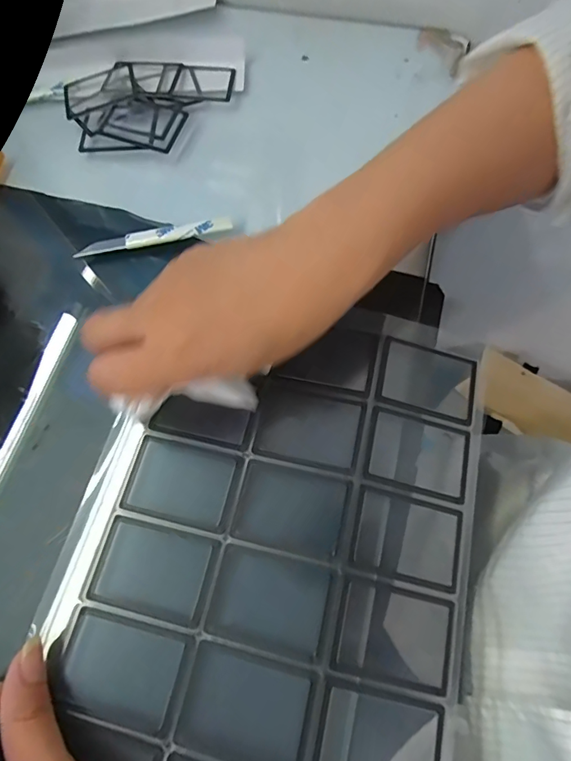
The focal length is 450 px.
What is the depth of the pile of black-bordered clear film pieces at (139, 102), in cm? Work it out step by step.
Edges: (63, 95), (231, 97)
Actual span ≈ 13.7 cm
Span in pixels = √((231 - 63)² + (97 - 95)²) = 168 px
Depth = focal length · actual span / span in pixels = 450 · 13.7 / 168 = 36.7 cm
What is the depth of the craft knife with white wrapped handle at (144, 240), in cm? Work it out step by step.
Edges: (80, 250), (234, 226)
Actual span ≈ 10.9 cm
Span in pixels = √((234 - 80)² + (250 - 226)²) = 156 px
Depth = focal length · actual span / span in pixels = 450 · 10.9 / 156 = 31.4 cm
